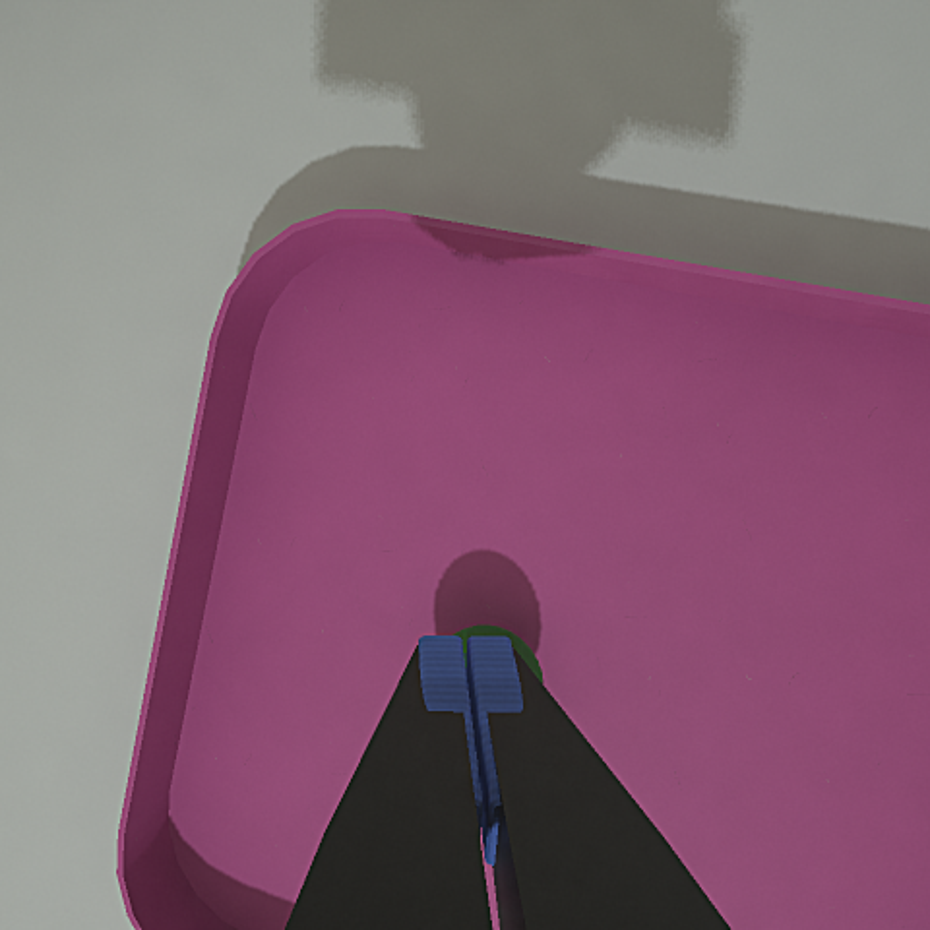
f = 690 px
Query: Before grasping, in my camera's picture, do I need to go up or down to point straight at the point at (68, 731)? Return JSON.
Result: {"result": "down"}
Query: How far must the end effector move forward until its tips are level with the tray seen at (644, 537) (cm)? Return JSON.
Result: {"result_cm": 9.7}
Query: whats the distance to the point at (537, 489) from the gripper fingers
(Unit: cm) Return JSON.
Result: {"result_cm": 11.5}
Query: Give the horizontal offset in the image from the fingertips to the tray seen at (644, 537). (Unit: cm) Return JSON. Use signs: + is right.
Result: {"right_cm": 6.8}
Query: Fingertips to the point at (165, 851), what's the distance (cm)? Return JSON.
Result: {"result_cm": 20.7}
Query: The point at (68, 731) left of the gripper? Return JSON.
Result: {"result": true}
